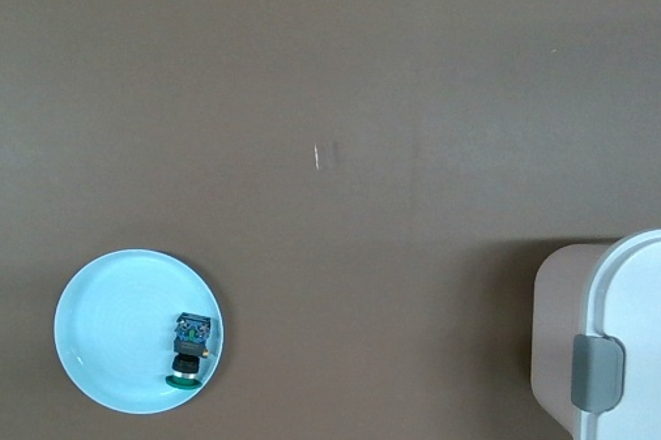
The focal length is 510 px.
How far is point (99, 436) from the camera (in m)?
0.584
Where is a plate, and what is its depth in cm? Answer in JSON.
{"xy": [110, 342], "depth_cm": 56.8}
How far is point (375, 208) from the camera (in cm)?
55.0
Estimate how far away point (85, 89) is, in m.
0.534
